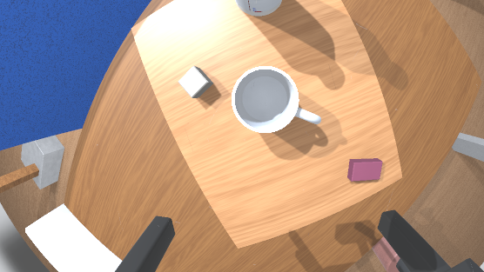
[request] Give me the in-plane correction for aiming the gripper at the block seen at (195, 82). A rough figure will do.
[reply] 90mm to the left; 74mm up.
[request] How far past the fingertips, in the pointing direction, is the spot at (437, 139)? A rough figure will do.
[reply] 197mm.
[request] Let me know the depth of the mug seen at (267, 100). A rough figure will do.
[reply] 274mm.
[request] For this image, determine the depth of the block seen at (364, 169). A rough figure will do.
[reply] 271mm.
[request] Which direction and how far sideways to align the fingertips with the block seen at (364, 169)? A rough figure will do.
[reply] 143mm to the right.
